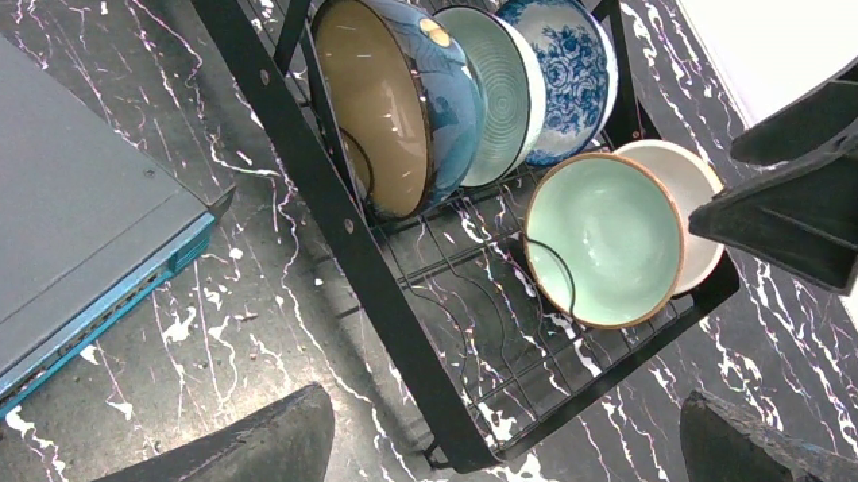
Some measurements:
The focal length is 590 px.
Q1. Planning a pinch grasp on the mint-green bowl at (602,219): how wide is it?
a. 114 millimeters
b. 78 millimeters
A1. a

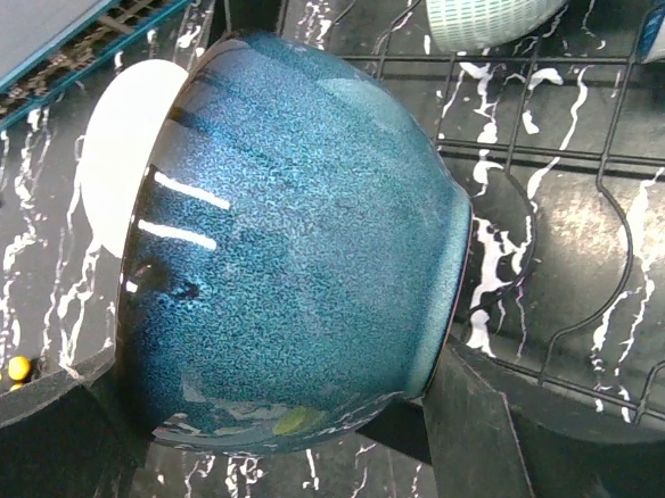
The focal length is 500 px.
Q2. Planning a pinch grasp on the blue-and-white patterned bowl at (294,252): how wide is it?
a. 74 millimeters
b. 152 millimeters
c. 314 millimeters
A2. a

